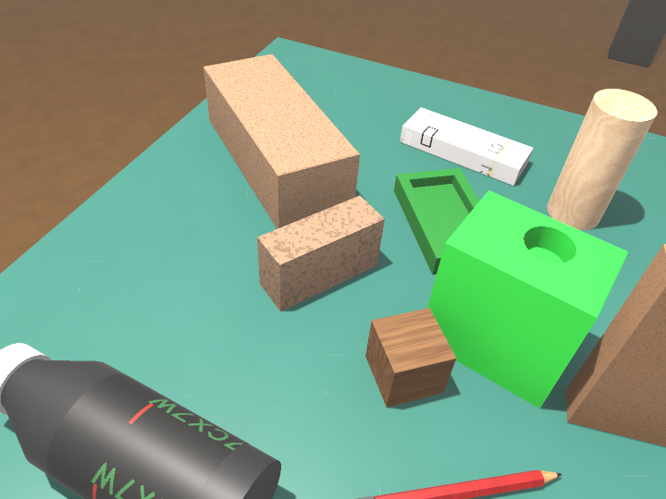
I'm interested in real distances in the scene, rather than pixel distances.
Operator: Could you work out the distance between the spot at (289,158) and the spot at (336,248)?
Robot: 7 cm
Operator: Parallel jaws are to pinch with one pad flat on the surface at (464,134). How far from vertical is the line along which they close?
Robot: 0°
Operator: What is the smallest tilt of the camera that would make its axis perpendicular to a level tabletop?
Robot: 44°
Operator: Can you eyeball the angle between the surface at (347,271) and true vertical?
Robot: 0°
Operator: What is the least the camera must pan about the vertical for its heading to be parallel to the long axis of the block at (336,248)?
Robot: 53°
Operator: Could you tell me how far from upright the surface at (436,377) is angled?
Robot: 0°
